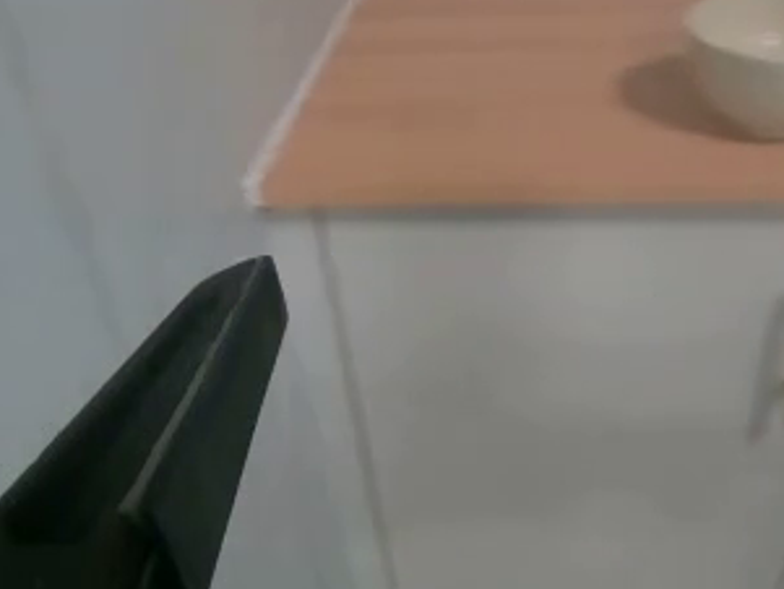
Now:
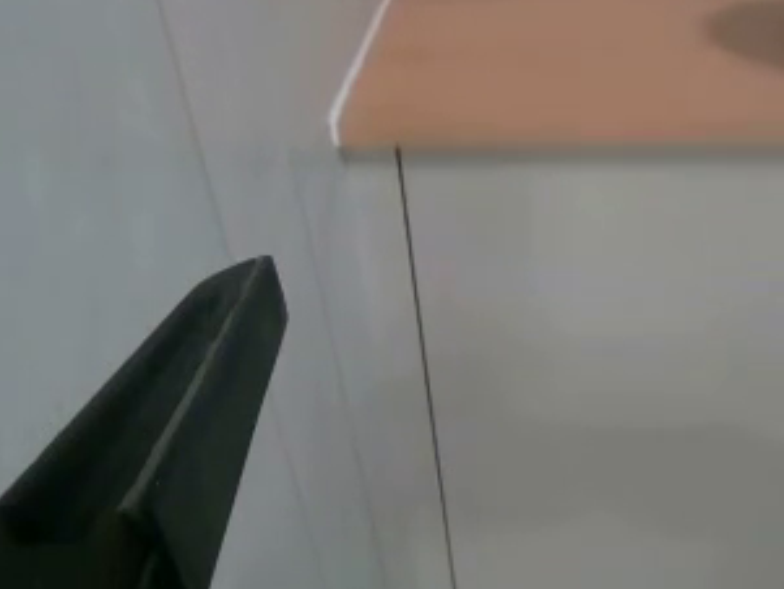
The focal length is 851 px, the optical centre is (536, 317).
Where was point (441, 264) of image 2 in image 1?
[366, 311]
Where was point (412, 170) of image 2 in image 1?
[338, 227]
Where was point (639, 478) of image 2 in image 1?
[568, 506]
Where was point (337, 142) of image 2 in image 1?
[257, 202]
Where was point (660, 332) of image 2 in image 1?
[577, 373]
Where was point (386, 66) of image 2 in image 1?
[312, 126]
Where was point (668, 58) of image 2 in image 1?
[579, 118]
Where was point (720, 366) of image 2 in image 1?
[637, 403]
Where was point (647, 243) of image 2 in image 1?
[558, 293]
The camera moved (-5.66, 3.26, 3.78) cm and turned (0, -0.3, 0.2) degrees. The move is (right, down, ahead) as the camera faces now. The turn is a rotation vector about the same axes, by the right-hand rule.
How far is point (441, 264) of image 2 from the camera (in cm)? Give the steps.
In image 1: (366, 311)
Lens distortion: small
With the camera's turn undone = (366, 311) rotated by (0, 0.3, -0.2) degrees = (371, 312)
Shift in x = 371 - 441 = -70 px
Pixels from centre = 371 - 536 = -165 px
Depth = (focal length * move right - pixels from centre * move ahead) / shift = (851 * (-5.66) - (-165) * 3.78) / (-70) = (-4816.66 - (-623.7)) / (-70) = -4192.96 / (-70) = 59.9 cm
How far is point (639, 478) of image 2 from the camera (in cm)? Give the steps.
In image 1: (568, 506)
Lens distortion: small
With the camera's turn undone = (568, 506) rotated by (0, 0.3, -0.2) degrees = (573, 506)
Shift in x = 573 - 639 = -66 px
Pixels from centre = 573 - 536 = 37 px
Depth = (focal length * move right - pixels from centre * move ahead) / shift = (851 * (-5.66) - 37 * 3.78) / (-66) = (-4816.66 - 139.86) / (-66) = -4956.52 / (-66) = 75.1 cm
